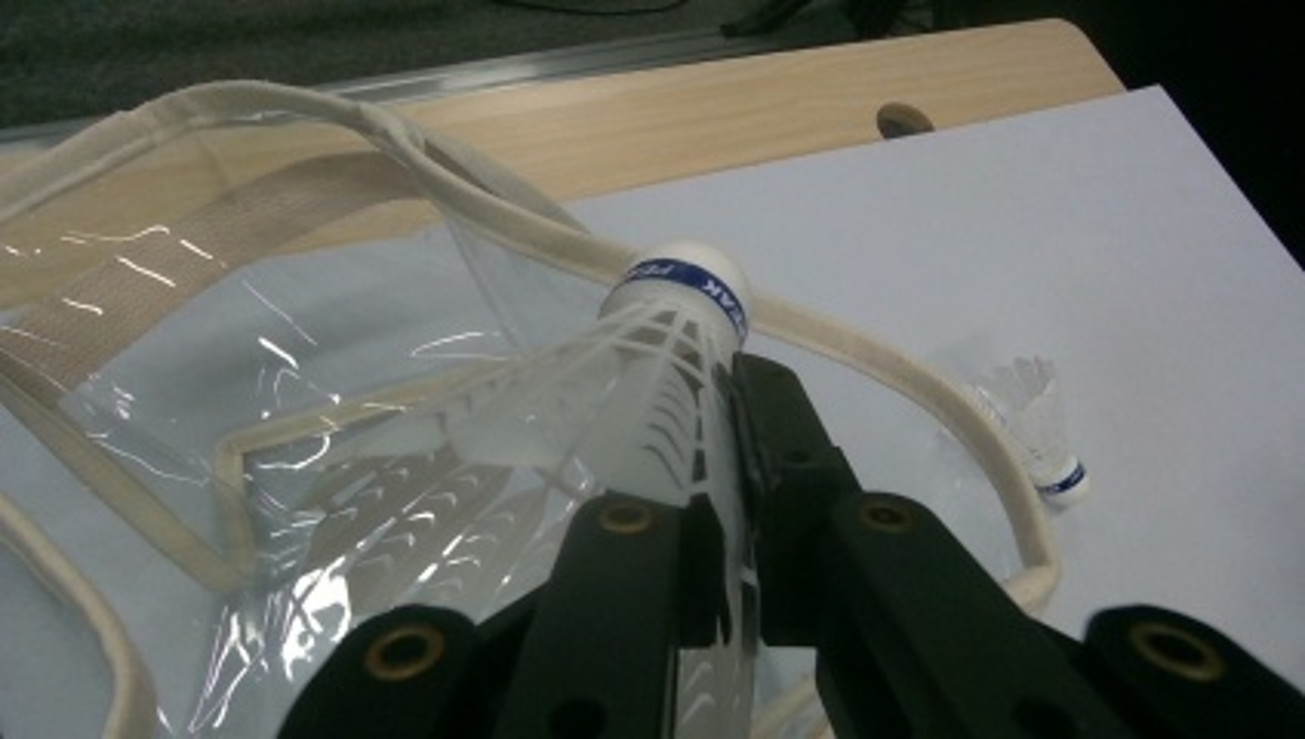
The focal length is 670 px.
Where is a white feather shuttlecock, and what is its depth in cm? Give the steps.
Pixel: (1026, 383)
Edges: (1007, 367), (1076, 504)
Size in the image = sqrt((1076 - 1007)**2 + (504 - 367)**2) = 153 px
True size ~ 8.1 cm
Distance from the camera = focal length * true size / size in the image = 670 * 8.1 / 153 = 35.5 cm
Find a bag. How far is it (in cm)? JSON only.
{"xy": [241, 315], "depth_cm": 30.5}
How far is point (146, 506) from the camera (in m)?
0.225
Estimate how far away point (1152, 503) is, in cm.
38.9
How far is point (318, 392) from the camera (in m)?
0.301
